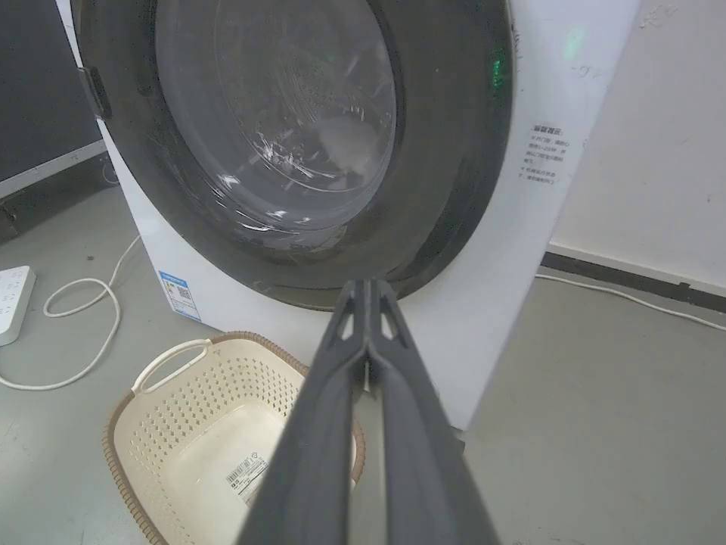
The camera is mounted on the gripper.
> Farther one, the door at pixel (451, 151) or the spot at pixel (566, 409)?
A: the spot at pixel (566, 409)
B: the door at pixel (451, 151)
A
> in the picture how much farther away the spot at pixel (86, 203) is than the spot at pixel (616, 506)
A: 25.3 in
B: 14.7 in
A
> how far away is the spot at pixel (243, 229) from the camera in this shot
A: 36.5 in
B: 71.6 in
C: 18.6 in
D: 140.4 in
C
